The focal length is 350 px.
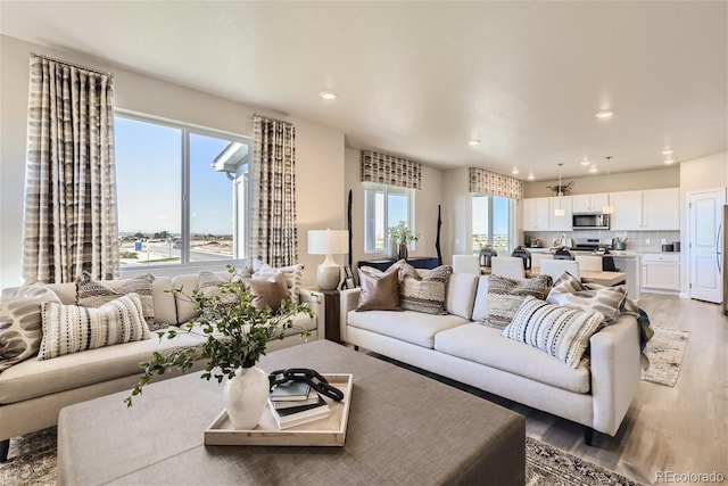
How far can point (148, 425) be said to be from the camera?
51.3 inches

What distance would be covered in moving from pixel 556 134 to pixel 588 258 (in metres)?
1.76

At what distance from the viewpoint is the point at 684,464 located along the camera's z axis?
179cm

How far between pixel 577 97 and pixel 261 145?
3.37 meters

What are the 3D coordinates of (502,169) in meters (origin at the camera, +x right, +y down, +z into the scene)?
(2.94, -1.57, 7.35)

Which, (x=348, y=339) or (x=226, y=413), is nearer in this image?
(x=226, y=413)

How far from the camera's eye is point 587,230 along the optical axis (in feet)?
26.5

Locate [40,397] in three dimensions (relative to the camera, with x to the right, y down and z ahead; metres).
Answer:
(-1.75, 0.84, 1.87)

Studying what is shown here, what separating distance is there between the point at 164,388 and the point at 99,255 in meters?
1.88

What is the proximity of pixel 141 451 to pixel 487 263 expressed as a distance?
4.08 meters

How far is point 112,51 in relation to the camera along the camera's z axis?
273 cm

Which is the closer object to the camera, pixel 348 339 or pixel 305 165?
pixel 348 339

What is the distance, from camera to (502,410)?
1.41 metres

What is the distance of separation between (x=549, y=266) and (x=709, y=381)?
147 cm

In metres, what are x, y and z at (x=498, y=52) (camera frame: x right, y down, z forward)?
(1.04, -1.47, 2.67)

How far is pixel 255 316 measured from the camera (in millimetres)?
1251

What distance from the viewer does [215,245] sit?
3771mm

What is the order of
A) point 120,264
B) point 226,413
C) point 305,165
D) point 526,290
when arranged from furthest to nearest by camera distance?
1. point 305,165
2. point 120,264
3. point 526,290
4. point 226,413

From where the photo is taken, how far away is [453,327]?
280cm

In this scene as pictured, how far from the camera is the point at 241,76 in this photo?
10.3 ft

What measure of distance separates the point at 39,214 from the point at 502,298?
3573mm

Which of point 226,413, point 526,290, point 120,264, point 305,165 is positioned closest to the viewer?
point 226,413
